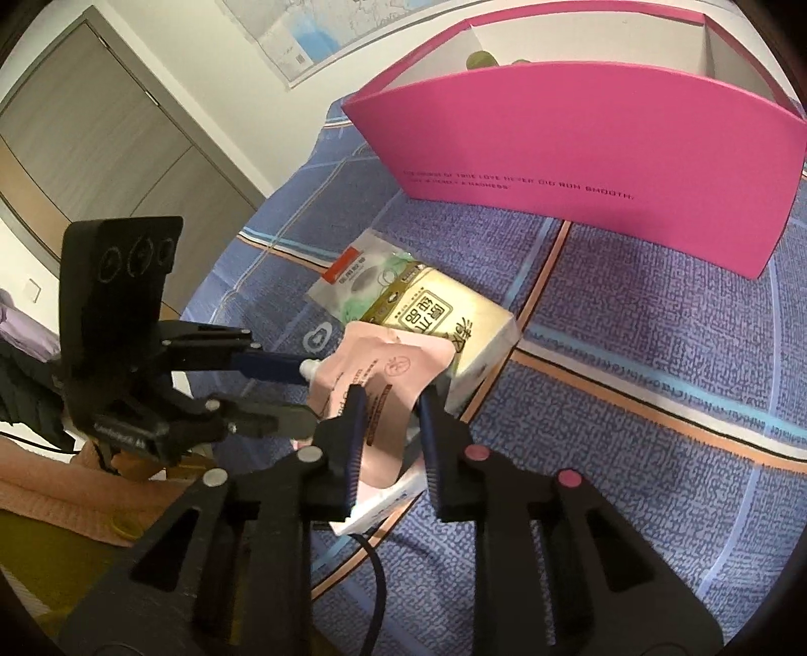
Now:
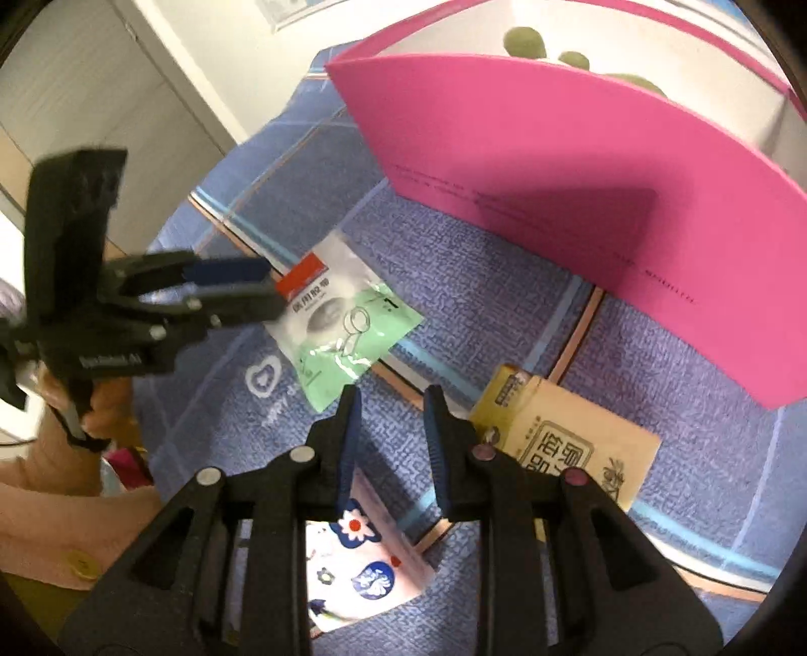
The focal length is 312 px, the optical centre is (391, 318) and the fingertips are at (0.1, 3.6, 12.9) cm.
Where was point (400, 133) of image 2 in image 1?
[402, 147]
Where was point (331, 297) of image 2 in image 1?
[367, 267]
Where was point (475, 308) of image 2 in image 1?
[474, 254]
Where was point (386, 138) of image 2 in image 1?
[395, 152]
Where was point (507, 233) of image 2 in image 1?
[493, 203]
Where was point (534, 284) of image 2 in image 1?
[516, 229]
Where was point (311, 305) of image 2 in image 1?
[353, 276]
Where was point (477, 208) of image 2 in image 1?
[469, 188]
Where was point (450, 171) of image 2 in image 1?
[446, 165]
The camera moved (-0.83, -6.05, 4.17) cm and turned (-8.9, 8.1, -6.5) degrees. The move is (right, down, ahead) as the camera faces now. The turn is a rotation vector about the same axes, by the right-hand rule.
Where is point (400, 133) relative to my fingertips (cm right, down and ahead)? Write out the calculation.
Same point in image 1: (402, 147)
Lens distortion: too large to triangulate
Depth: about 13.4 cm
Right of the camera: about 0.4 cm
Down from the camera: about -9.1 cm
From the fingertips = (right, down, depth) - fingertips = (0.4, -9.1, 13.4) - (0.1, 3.6, 12.9) = (0.3, -12.7, 0.5) cm
Would the fingertips close on that exact spot? no
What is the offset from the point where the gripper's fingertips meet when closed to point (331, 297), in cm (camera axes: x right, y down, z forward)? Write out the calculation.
Same point in image 1: (367, 267)
Lens distortion: small
Without the rotation = (367, 267) rotated by (8.9, -8.1, 6.5) degrees = (329, 209)
Shift in y = 209 - 297 = -88 px
Pixels from centre = 209 - 318 = -109 px
Depth = (focal length * move down - pixels from centre * move ahead) / shift = (312 * (-6.05) - (-109) * 4.17) / (-88) = (-1887.6 - (-454.53)) / (-88) = -1433.07 / (-88) = 16.3 cm
Right of the camera = (x - centre x) * depth / focal length = (331 - 391) * 16.3 / 312 = -3.1 cm
Down from the camera = (y - centre y) * depth / focal length = (297 - 318) * 16.3 / 312 = -1.1 cm
From the fingertips = (right, down, depth) - fingertips = (-3.1, -1.1, 16.3) - (0.1, 3.6, 12.9) = (-3.2, -4.7, 3.4) cm
Would the fingertips close on that exact spot? no
